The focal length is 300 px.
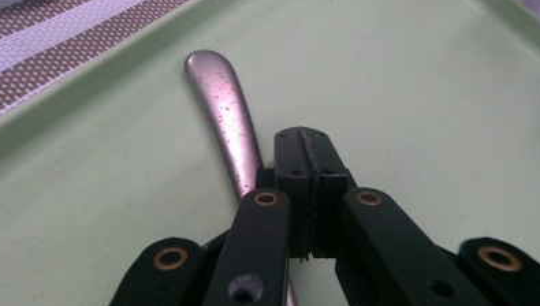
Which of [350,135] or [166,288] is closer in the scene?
[166,288]

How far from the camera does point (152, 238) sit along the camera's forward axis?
0.092 meters

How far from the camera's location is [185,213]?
0.097 metres

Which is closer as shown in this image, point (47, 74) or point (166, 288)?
point (166, 288)

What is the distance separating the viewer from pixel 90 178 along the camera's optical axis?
0.092 m

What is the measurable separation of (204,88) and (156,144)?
28mm

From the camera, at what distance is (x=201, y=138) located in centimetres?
10.7

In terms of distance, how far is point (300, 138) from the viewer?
0.095m

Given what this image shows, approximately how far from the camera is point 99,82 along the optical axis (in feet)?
0.320

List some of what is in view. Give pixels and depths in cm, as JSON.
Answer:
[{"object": "metal knife handle", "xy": [226, 119], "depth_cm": 11.0}]

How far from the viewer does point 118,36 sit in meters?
0.116

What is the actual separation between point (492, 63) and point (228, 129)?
168mm

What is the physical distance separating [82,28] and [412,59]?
153mm

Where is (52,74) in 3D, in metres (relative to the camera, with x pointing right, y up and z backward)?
(-0.077, 0.028, -0.103)

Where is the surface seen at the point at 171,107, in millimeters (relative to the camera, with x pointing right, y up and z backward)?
(-36, 17, -108)

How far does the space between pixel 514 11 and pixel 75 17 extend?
0.245 metres

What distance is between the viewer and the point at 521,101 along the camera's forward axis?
0.561 ft

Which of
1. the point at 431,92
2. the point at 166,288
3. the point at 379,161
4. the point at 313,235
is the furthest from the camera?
the point at 431,92
